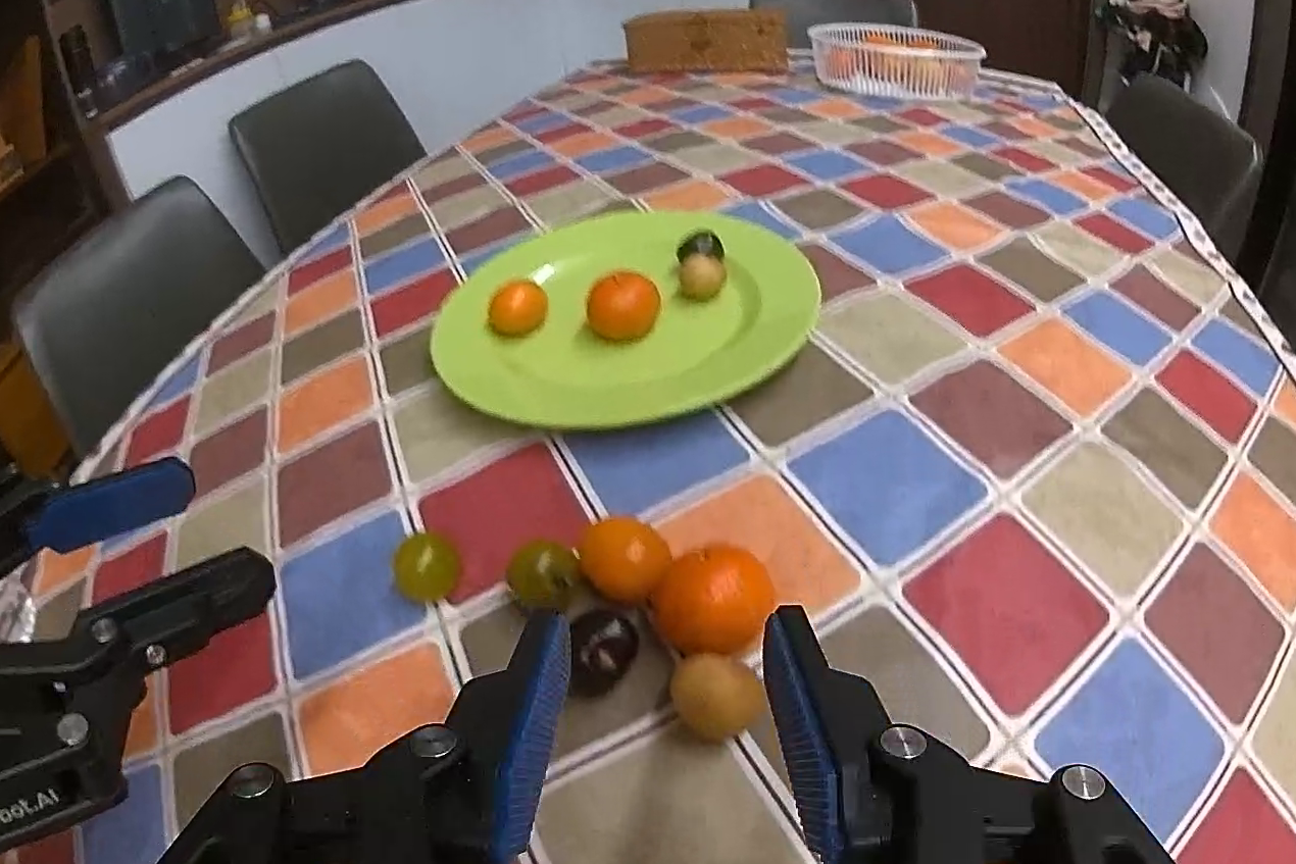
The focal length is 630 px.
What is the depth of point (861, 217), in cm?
43.2
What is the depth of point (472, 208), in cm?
53.0
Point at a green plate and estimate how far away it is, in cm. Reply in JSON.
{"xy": [760, 354], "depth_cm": 29.6}
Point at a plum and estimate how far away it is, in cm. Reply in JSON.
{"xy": [602, 650], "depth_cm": 19.5}
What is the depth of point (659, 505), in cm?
25.9
